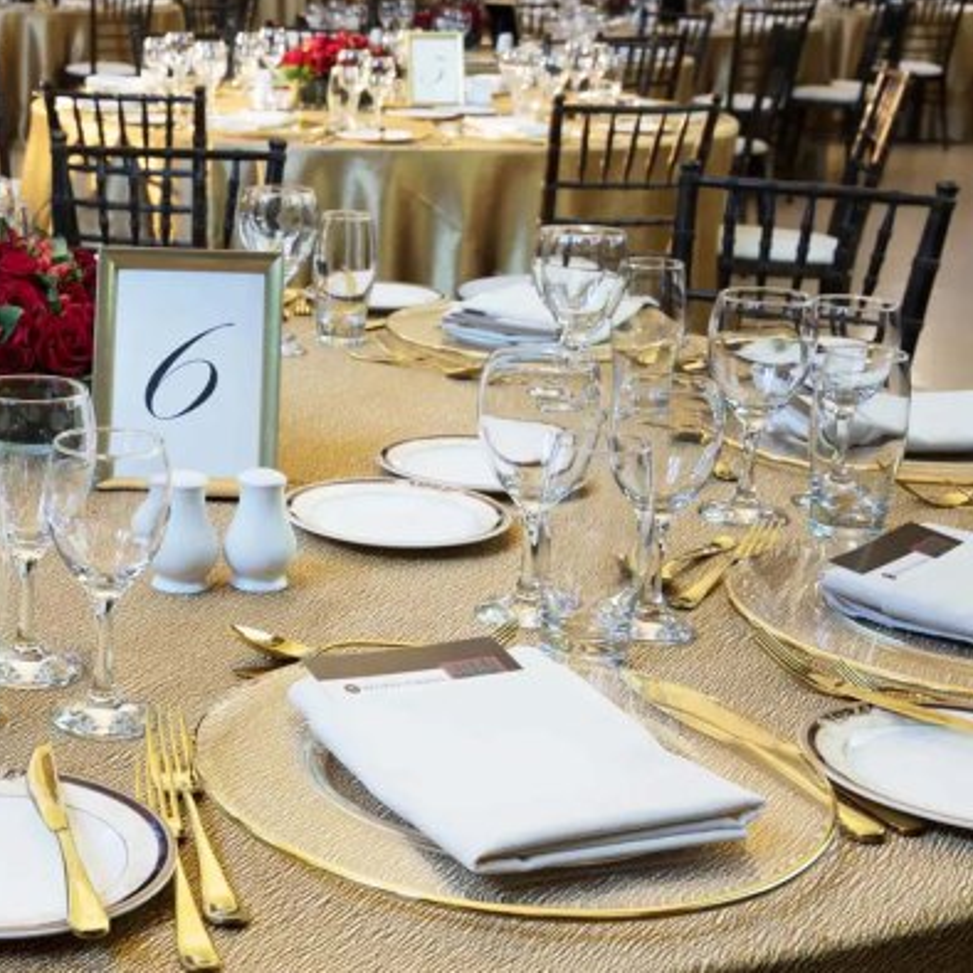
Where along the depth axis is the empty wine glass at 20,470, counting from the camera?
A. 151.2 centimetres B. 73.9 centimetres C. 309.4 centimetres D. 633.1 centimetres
A
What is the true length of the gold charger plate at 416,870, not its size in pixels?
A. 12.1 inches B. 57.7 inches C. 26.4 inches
A
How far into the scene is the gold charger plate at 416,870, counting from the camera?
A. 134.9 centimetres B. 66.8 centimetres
A
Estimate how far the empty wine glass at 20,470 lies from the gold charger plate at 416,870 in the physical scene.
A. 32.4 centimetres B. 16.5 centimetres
A
